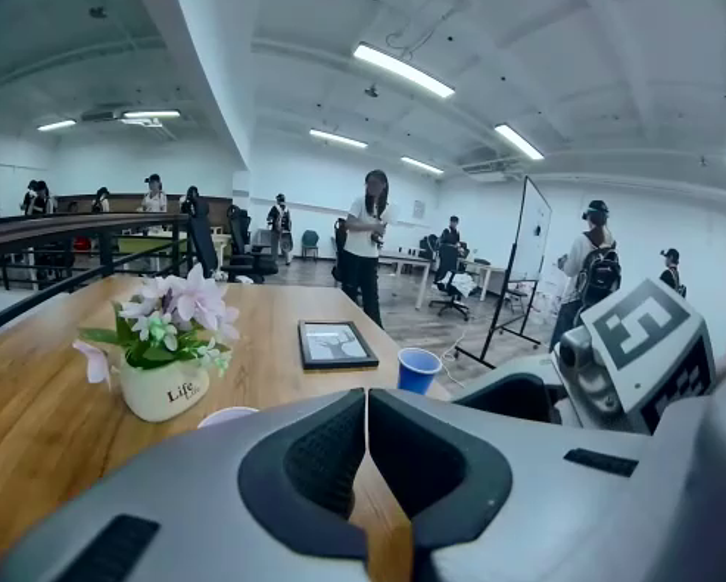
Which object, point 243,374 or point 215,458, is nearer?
point 215,458

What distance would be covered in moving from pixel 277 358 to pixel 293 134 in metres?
6.073

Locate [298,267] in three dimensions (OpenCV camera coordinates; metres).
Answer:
(-1.473, -0.534, 4.917)

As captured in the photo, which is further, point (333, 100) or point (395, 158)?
point (395, 158)

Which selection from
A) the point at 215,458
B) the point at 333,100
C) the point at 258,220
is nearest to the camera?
the point at 215,458

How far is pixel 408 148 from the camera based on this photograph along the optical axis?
504.1cm

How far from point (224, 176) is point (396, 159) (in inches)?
177.20

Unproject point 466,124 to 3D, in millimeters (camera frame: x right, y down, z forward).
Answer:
(1941, -3119, 3346)

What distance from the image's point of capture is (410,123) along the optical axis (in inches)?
154.38

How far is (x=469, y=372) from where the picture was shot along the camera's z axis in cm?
184.5

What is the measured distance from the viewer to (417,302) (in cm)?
340.0

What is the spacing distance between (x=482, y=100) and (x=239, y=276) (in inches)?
172.97

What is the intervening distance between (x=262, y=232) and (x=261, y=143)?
2.226 m

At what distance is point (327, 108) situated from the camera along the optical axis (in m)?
3.652

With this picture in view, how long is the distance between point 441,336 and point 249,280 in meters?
2.144

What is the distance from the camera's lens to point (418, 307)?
132.08 inches

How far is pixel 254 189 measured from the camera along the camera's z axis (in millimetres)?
4839

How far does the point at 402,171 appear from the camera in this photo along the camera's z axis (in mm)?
5832

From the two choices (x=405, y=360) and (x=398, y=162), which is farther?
(x=398, y=162)

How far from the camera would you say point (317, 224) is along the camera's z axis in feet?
18.640

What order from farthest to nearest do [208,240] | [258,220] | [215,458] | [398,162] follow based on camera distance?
1. [398,162]
2. [258,220]
3. [208,240]
4. [215,458]

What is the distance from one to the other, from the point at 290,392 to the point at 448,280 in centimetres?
324.8

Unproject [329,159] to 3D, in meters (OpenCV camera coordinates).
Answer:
(-0.890, -3.440, 5.269)
